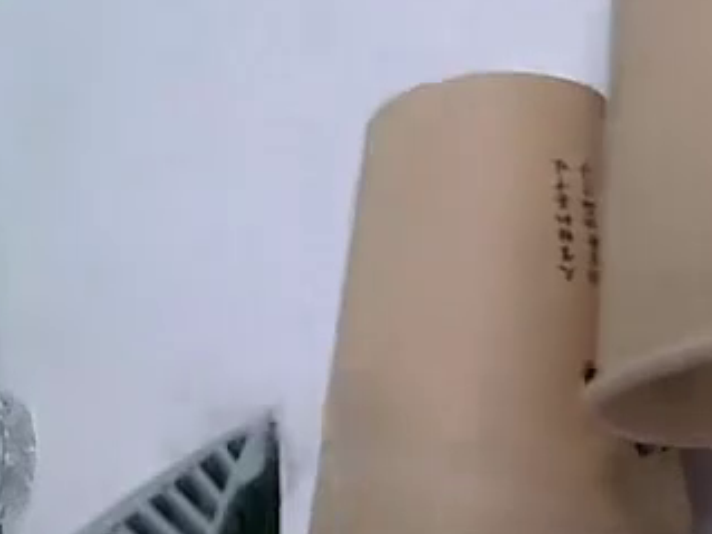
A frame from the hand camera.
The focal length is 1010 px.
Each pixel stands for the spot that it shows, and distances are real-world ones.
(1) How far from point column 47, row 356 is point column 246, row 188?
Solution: 18.8 centimeters
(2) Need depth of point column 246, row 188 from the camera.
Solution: 34.2 centimeters
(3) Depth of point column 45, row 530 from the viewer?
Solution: 46.4 centimeters
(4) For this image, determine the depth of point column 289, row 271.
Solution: 31.6 centimeters
